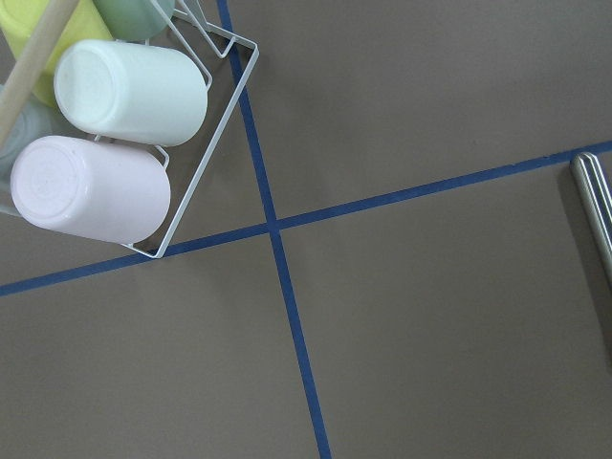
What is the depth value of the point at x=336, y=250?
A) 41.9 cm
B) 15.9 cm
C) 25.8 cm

A)

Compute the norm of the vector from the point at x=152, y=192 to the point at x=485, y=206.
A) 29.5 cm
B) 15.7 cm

A)

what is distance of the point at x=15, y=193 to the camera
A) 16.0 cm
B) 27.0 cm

B)

